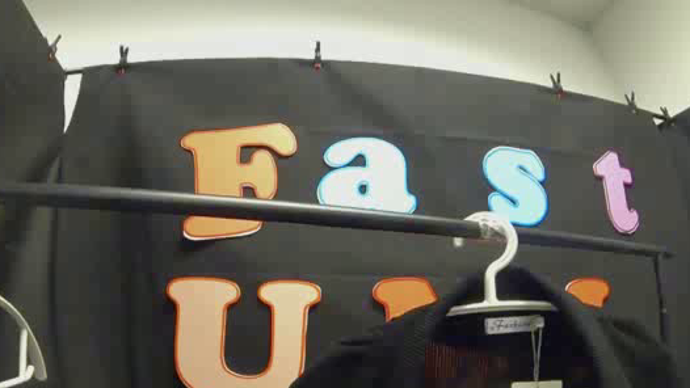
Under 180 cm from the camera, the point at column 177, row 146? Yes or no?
Yes.
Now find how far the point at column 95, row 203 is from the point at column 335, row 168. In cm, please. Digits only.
77.5
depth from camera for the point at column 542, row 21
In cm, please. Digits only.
244.8
